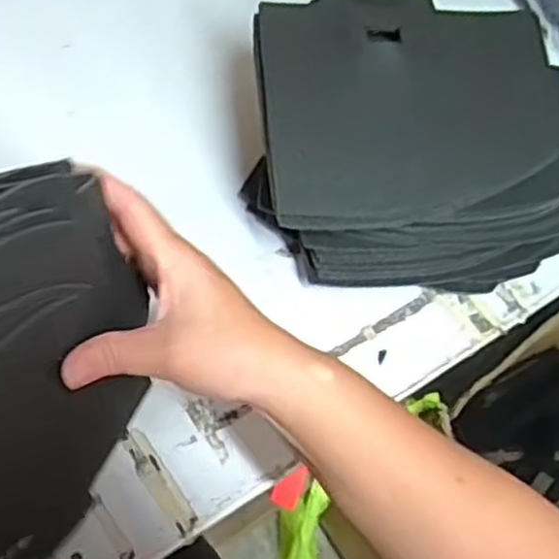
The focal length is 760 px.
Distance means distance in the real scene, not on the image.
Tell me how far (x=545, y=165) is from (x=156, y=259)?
1.114 ft

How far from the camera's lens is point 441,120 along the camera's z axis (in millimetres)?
597

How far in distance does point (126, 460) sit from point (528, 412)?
38.58 inches

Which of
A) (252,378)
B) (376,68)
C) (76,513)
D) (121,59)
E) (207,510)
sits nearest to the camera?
(252,378)

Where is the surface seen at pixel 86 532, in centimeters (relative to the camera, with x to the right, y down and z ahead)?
(-13.0, 17.1, 49.1)

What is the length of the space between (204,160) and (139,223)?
275 mm

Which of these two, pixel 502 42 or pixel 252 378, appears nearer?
pixel 252 378

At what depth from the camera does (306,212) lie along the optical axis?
0.549 metres

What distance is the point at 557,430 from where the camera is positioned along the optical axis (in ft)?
4.384

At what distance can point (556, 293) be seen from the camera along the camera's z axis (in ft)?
2.200

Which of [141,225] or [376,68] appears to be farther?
[376,68]

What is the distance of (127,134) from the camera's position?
0.648m

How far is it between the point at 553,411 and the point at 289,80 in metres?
0.955

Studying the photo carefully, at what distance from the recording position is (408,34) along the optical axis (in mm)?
610

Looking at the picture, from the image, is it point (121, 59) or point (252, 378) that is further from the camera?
point (121, 59)

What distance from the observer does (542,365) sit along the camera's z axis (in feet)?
4.500

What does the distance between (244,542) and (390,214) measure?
0.782 meters

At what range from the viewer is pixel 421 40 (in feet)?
1.991

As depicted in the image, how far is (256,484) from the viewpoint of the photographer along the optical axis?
1.736 feet

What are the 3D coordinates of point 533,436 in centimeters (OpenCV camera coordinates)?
(40.6, 26.1, 134.3)

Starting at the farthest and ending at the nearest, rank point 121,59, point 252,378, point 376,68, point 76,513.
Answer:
1. point 121,59
2. point 376,68
3. point 76,513
4. point 252,378

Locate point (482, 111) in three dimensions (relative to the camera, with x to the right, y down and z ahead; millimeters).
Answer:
(144, -124, 601)

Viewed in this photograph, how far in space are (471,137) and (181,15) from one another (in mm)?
296
